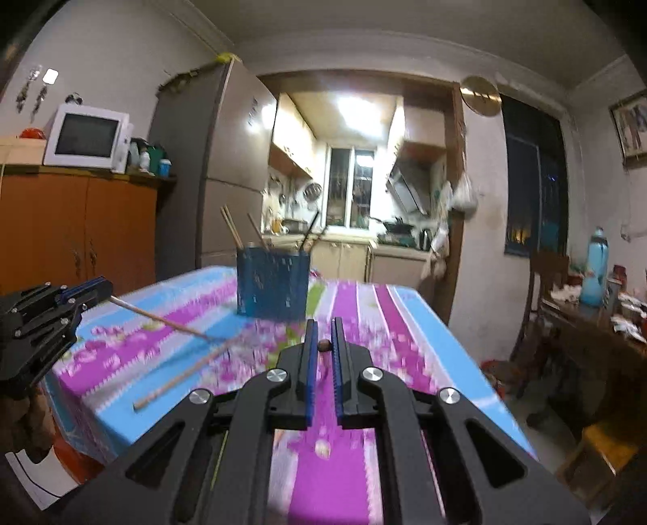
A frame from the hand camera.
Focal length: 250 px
Operator: depth of pixel (326, 208)
Use a full sentence.
Robot: Seen from the camera, pixel (326, 208) lies at a depth of 383 cm.
Operator: depth of pixel (206, 238)
Use a full sentence.
Robot: Seen from the camera, pixel (206, 238) lies at a depth of 104 cm.
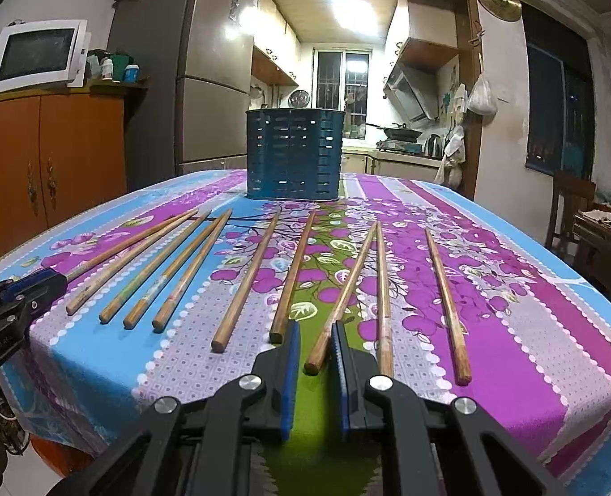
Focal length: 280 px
Operator: depth of pixel (95, 202)
Use a full sentence.
Robot: Seen from the camera, pixel (95, 202) lies at a depth of 78 cm.
Operator: depth of pixel (487, 204)
Use a full sentence.
Robot: Seen from the camera, pixel (487, 204) lies at a depth of 136 cm.
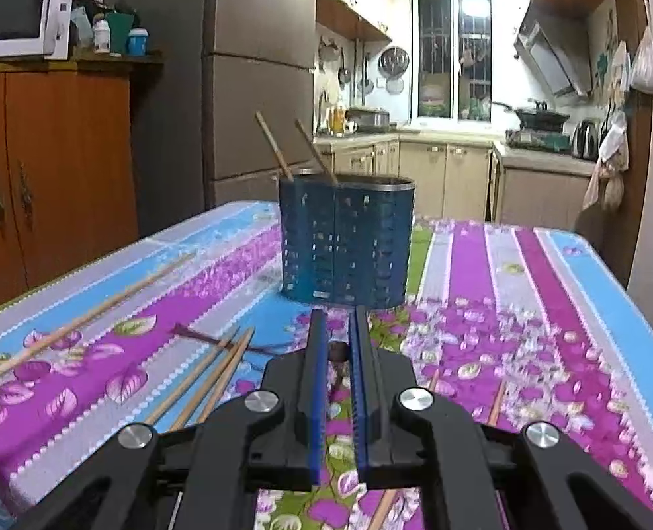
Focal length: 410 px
Operator: depth of pixel (267, 67)
Use a full sentence.
Robot: Seen from the camera, pixel (267, 67) lies at a depth of 114 cm.
Operator: depth of pixel (517, 215)
Use a full sentence.
Robot: Seen from the camera, pixel (517, 215) lies at a depth of 164 cm.
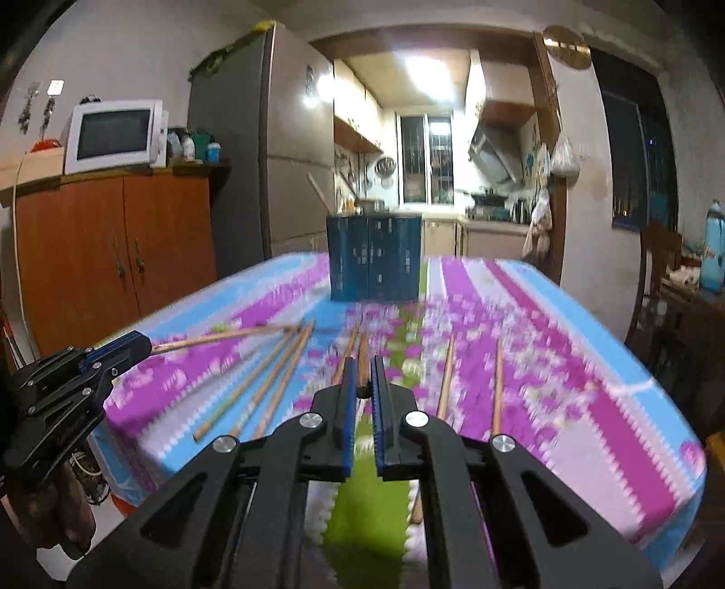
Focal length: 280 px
Operator: depth of pixel (176, 240)
Use a full sentence.
Robot: Seen from the camera, pixel (176, 240) lies at a depth of 84 cm.
Operator: depth of pixel (226, 437)
Use a full sentence.
Robot: Seen from the camera, pixel (226, 437) lies at a depth of 7 cm.
